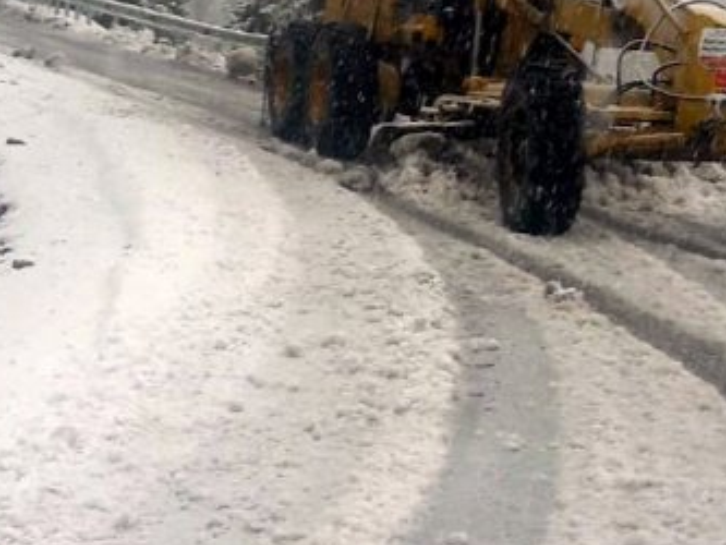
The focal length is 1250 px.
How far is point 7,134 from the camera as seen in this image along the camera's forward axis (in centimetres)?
1045

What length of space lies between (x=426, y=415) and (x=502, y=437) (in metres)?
0.34

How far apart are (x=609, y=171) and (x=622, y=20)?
1442 millimetres

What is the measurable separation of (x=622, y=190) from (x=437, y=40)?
224cm

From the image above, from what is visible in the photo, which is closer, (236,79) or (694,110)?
(694,110)

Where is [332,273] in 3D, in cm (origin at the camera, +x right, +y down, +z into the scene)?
(-17, 1, 692)

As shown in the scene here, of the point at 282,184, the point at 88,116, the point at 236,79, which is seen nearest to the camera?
the point at 282,184

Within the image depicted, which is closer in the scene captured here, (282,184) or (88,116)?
(282,184)

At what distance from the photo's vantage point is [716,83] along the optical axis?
7.92 m

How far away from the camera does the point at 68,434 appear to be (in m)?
4.56

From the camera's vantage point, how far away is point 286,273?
6823 mm

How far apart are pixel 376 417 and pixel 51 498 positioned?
1.30 meters

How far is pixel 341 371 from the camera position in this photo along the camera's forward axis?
17.6ft

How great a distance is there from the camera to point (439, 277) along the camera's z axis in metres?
6.96

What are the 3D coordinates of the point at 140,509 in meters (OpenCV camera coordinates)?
(-0.72, 0.77, 4.13)

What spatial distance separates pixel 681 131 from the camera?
8.02 meters

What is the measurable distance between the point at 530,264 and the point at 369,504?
3473mm

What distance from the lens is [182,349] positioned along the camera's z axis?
5478 millimetres

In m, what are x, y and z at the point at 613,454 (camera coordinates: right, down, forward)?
(0.93, 0.67, 4.56)

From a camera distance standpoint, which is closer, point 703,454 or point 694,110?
point 703,454

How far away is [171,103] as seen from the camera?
1384 cm

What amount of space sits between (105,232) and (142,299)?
5.35ft

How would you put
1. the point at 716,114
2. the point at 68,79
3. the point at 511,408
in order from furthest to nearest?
the point at 68,79, the point at 716,114, the point at 511,408
